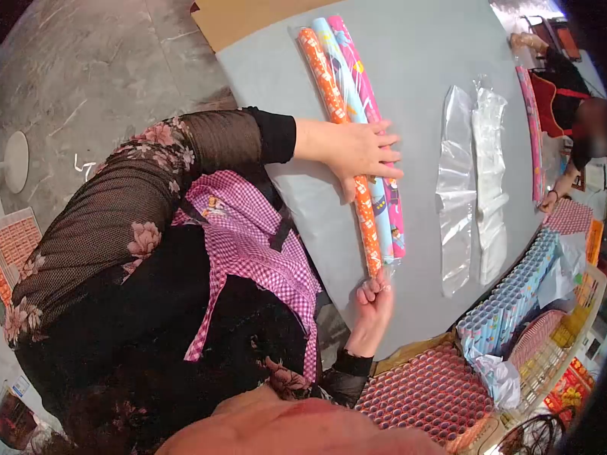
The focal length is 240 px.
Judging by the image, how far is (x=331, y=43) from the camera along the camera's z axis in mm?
294

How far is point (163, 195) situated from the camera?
175 millimetres

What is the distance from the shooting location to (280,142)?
0.943 feet

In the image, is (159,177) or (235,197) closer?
(159,177)

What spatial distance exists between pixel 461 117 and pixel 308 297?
1.597 ft

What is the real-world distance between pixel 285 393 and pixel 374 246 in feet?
1.030

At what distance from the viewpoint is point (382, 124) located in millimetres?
333

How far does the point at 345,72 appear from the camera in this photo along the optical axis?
0.312 meters

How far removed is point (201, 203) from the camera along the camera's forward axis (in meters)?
0.396

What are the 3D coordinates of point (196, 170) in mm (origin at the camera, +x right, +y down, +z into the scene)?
(-122, -67, 245)

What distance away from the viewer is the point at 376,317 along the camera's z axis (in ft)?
1.361

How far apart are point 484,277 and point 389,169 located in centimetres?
51.2

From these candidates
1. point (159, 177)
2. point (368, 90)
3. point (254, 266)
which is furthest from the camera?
point (368, 90)

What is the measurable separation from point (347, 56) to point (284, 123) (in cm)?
18.1

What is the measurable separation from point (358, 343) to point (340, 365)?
0.258 meters

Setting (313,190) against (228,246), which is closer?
(228,246)

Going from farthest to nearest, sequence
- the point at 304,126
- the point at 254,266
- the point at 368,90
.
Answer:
the point at 368,90 > the point at 304,126 > the point at 254,266

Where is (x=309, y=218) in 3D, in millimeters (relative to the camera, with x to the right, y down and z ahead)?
(11, -15, 411)

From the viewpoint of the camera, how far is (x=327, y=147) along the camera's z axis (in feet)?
0.978

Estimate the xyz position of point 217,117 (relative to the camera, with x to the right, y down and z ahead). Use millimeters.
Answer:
(-95, -126, 233)

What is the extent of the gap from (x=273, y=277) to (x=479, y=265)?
24.13 inches

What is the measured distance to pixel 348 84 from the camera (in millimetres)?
319

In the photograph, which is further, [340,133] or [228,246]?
[340,133]
